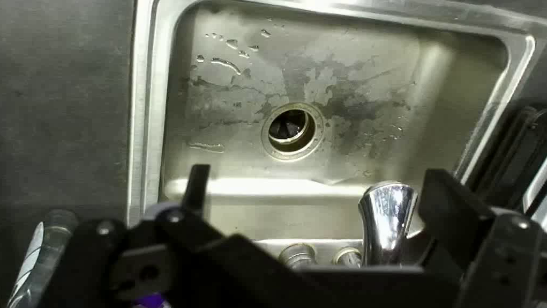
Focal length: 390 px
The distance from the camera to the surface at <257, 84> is 24.6 in.
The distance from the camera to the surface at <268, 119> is 26.3 in.
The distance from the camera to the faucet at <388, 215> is 16.0 in.
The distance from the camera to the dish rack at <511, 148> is 24.1 in.
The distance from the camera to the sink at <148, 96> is 17.8 in.
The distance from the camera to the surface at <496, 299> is 3.2 in.
